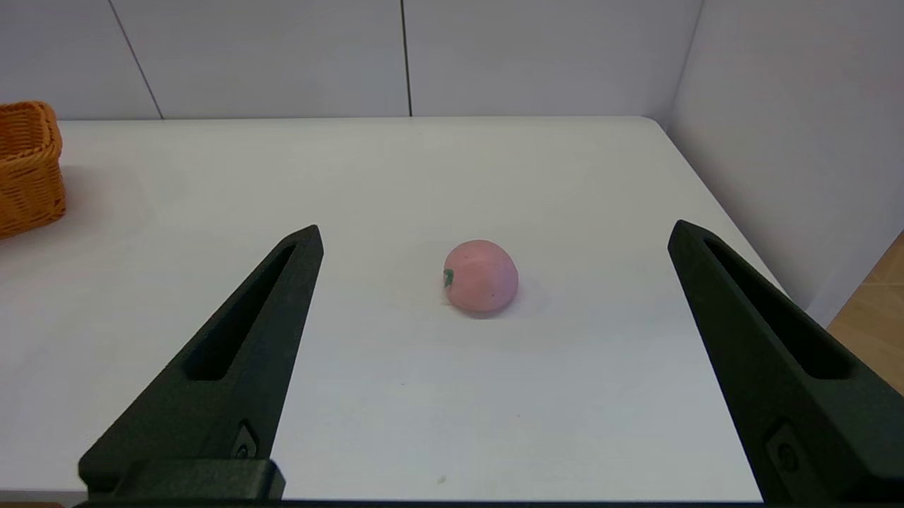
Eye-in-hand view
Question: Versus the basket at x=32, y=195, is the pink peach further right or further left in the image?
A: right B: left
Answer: A

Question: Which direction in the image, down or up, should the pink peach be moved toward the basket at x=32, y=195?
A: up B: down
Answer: A

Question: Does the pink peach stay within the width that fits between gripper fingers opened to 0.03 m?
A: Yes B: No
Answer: B

